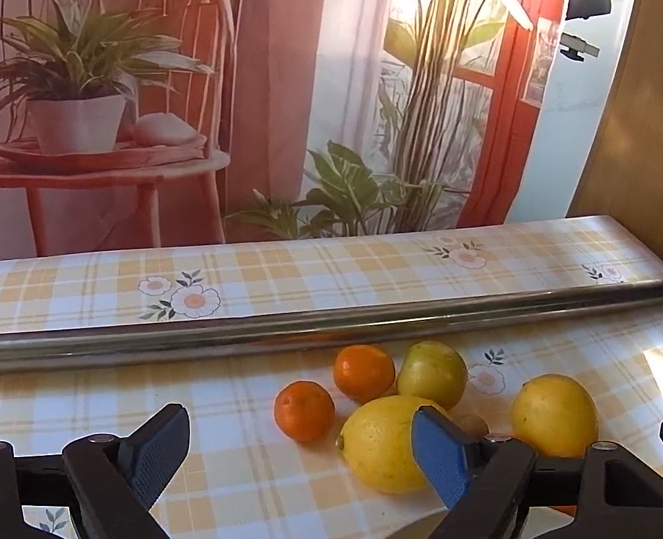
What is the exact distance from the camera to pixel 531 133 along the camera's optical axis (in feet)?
2.532

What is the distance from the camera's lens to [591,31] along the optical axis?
0.813 m

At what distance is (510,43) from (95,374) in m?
0.709

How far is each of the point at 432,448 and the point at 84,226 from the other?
0.700 meters

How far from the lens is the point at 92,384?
289 mm

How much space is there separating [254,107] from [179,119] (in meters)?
0.106

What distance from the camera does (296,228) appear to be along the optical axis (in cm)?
79.4

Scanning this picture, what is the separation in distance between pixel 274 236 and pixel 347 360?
506mm

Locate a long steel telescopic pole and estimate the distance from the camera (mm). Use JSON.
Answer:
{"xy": [308, 329], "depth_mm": 334}

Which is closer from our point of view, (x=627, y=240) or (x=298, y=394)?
(x=298, y=394)

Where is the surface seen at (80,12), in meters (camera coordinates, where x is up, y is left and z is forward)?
(0.332, 0.310, 0.507)

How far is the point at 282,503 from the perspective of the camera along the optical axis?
24.7 cm

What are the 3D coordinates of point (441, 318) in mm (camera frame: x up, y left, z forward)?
(-36, -83, 366)

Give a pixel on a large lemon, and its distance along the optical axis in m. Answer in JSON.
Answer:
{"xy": [377, 445], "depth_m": 0.240}

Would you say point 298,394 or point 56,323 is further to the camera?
point 56,323

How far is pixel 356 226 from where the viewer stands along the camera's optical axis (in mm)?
809

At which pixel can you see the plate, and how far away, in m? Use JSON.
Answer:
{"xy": [397, 538], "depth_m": 0.212}

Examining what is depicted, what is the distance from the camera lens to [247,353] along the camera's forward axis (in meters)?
0.324

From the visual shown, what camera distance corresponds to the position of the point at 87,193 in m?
0.656

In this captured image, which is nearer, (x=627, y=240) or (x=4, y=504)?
(x=4, y=504)

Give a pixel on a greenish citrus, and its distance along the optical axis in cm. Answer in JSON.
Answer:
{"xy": [431, 374], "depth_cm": 29.6}
